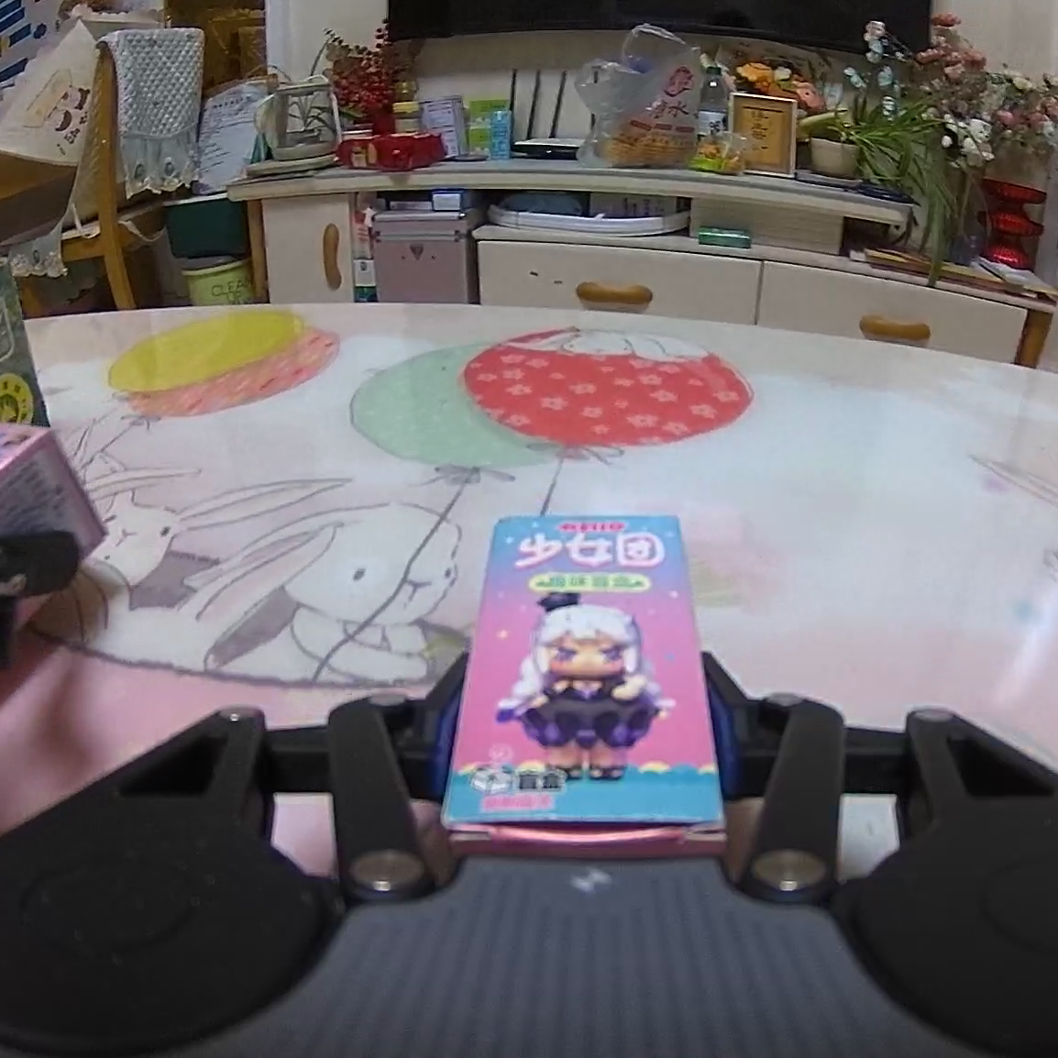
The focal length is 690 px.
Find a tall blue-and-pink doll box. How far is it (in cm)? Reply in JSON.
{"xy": [586, 745], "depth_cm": 9.6}
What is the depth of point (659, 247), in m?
1.143
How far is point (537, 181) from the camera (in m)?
1.137
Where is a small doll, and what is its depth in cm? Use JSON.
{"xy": [586, 699], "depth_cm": 10.3}
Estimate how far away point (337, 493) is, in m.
0.237
